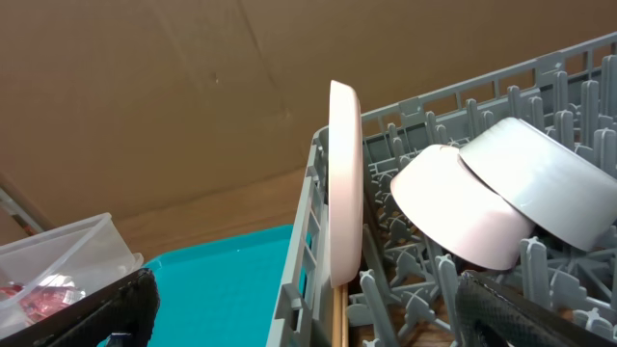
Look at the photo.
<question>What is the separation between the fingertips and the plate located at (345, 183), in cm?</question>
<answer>11.5 centimeters</answer>
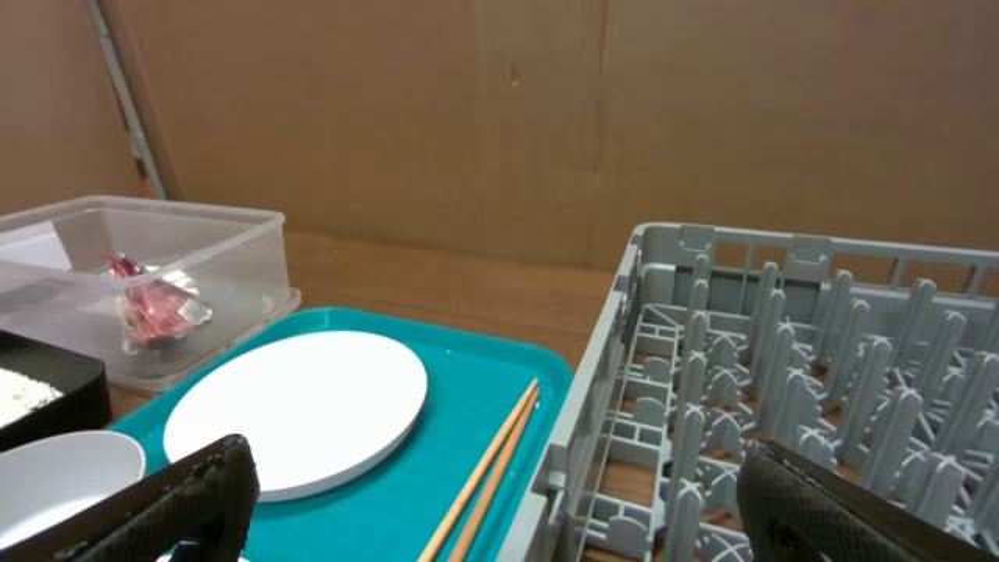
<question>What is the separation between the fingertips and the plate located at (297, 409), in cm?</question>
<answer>34.4 centimeters</answer>
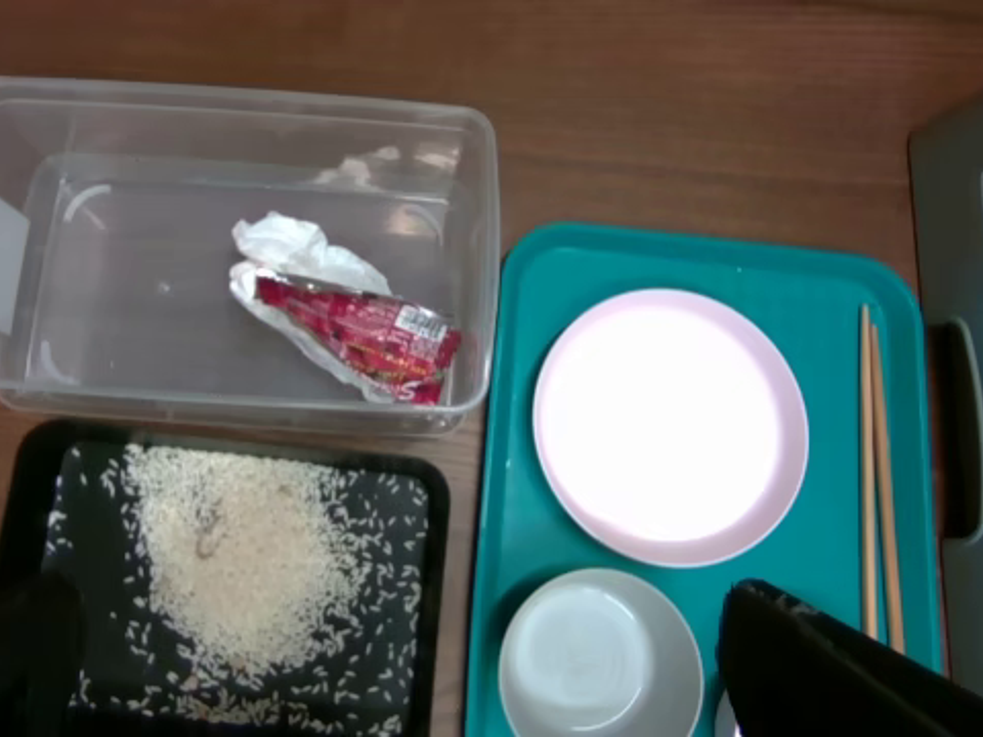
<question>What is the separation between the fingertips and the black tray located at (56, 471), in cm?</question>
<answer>41.9 centimeters</answer>
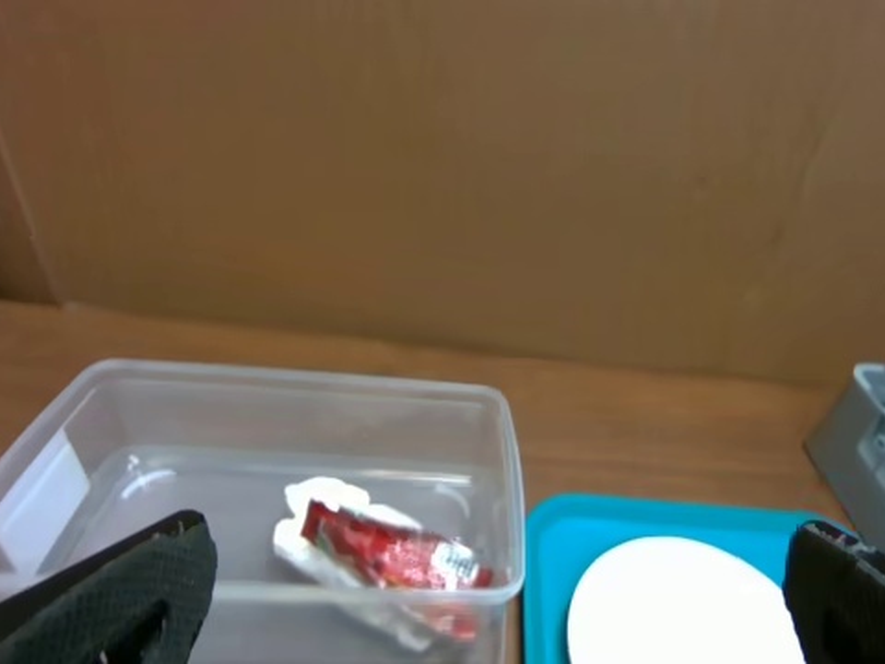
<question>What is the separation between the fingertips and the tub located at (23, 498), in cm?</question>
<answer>40.7 centimeters</answer>
